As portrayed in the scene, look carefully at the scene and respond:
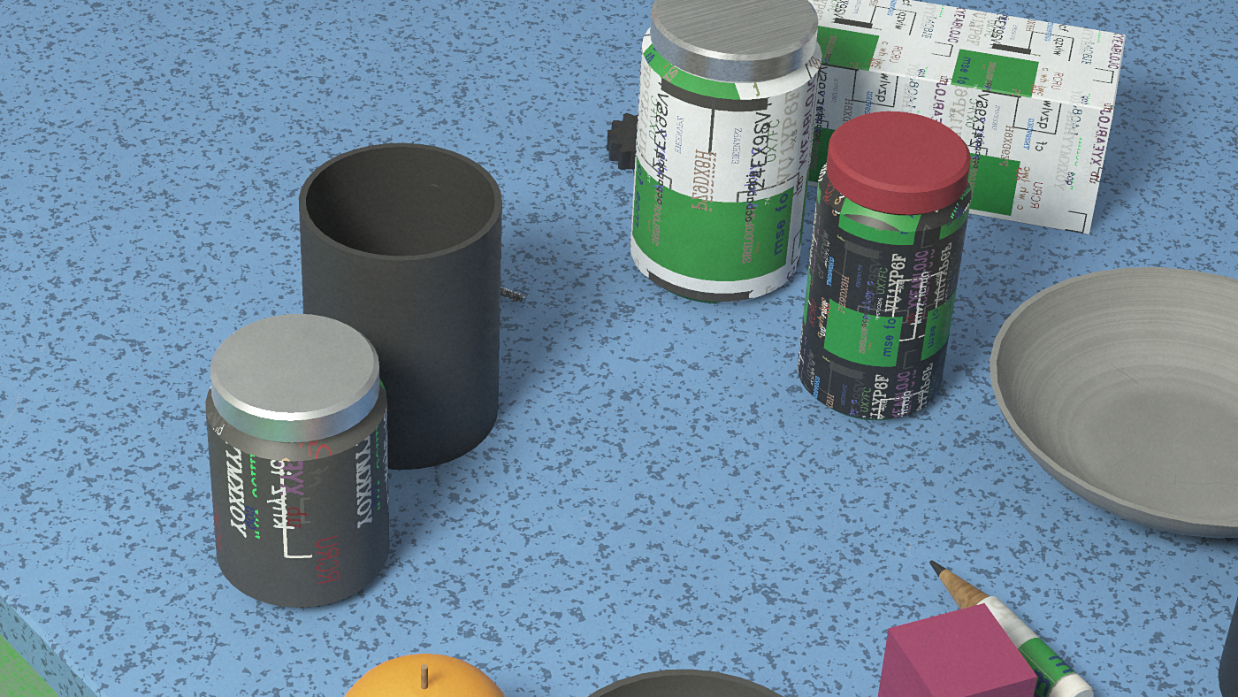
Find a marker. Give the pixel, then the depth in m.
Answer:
(1023, 639), 1.004 m

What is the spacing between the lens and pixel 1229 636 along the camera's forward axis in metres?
1.001

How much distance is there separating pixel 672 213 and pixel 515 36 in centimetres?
24.8

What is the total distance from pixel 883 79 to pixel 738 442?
8.53 inches

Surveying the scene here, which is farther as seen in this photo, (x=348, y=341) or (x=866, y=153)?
(x=866, y=153)

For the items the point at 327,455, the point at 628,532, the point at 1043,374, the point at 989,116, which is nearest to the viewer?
the point at 327,455

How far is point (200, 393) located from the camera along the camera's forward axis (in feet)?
3.691

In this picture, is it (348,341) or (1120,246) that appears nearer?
(348,341)

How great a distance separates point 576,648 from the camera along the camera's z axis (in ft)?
3.319

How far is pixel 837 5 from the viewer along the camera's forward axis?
1.268m

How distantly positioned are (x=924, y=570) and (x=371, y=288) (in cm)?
25.8

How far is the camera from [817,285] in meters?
1.101

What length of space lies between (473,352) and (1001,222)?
1.046 feet

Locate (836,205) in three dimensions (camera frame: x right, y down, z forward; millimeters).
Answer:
(92, -60, 1070)

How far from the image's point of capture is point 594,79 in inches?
52.80

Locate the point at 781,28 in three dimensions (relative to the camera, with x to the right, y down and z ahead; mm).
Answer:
(72, -142, 1124)

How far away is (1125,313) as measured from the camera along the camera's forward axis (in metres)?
1.165

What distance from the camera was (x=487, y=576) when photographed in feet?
3.418
